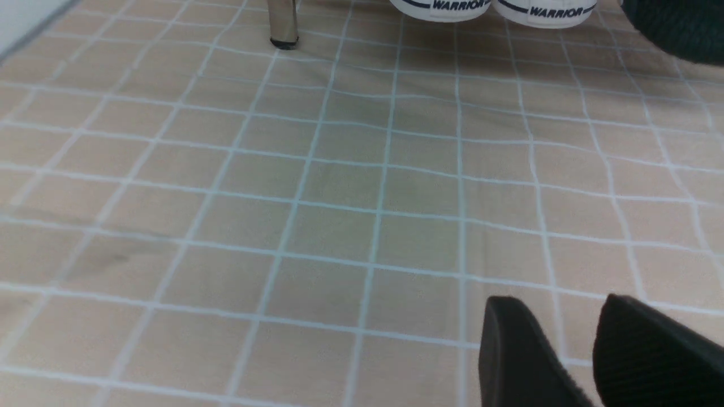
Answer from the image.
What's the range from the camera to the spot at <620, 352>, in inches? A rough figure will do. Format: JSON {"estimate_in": 4}
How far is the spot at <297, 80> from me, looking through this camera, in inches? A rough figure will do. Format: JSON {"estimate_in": 15}
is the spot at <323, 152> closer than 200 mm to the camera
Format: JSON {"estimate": false}
